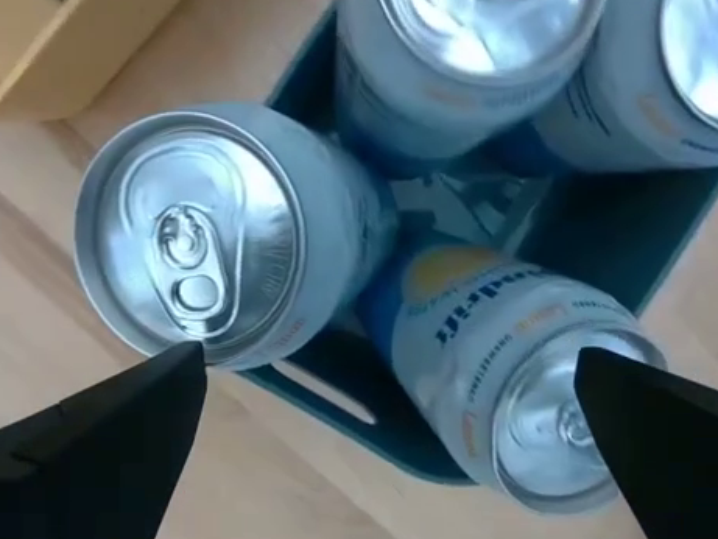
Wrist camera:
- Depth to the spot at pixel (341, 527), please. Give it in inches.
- 10.4 inches.
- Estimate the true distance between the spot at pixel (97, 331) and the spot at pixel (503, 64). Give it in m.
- 0.210 metres.
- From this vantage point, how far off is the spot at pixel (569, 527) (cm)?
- 27.9 centimetres.
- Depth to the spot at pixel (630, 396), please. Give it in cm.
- 9.0 centimetres.
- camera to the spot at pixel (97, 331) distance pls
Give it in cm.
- 23.3 centimetres.
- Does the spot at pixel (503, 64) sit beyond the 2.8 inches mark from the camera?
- Yes.
